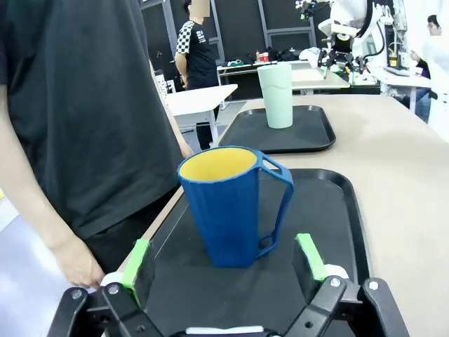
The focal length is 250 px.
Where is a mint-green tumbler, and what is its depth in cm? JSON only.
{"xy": [275, 76], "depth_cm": 57.4}
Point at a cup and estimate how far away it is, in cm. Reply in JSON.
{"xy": [220, 192], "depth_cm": 21.0}
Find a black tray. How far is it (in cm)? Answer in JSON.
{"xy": [311, 133], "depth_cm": 56.7}
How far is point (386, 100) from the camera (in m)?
0.767
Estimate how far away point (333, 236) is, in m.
0.276
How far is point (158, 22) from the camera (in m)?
4.589
